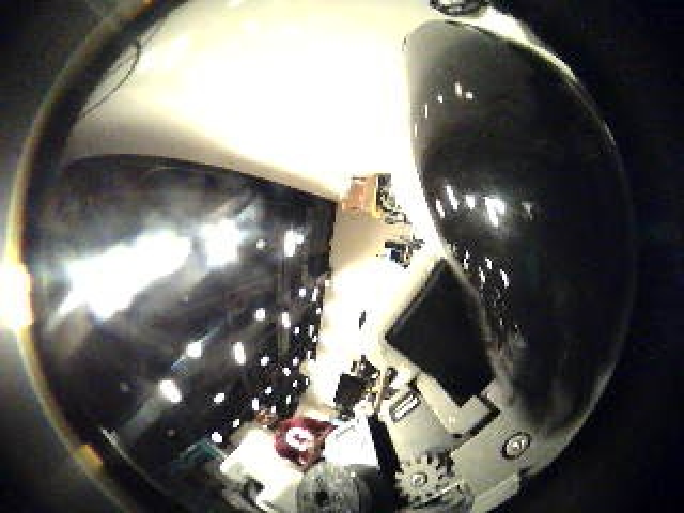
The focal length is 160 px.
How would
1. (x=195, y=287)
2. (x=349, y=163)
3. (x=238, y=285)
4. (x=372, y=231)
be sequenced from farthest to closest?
(x=372, y=231), (x=238, y=285), (x=195, y=287), (x=349, y=163)

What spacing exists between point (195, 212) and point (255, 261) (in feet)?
5.35

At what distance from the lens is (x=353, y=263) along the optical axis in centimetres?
544.6

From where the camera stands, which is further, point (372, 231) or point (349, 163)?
point (372, 231)

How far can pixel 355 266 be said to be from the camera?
212.71 inches

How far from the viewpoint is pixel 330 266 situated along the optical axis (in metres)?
5.95

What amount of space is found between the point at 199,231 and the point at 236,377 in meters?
3.69

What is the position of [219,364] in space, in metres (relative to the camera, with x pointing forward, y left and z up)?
(2.597, 2.756, -2.542)

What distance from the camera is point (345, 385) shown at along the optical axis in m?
1.65

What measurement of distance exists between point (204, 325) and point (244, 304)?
1.03 m

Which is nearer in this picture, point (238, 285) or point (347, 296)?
point (238, 285)

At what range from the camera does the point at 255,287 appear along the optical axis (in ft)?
11.26

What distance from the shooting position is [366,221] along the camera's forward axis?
5210mm

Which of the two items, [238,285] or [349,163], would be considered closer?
[349,163]

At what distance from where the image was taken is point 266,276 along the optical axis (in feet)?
11.99

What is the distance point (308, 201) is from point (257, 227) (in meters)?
1.78

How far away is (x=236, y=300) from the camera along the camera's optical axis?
3004 millimetres

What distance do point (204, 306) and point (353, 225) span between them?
186.85 inches

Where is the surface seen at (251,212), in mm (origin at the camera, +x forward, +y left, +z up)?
(3022, 1845, 833)

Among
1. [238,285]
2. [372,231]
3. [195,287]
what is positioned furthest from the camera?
[372,231]

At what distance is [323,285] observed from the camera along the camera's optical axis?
595.1 cm

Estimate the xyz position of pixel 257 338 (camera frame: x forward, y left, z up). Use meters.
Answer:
(3.626, 2.171, -2.259)

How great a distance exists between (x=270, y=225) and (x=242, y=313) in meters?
2.12
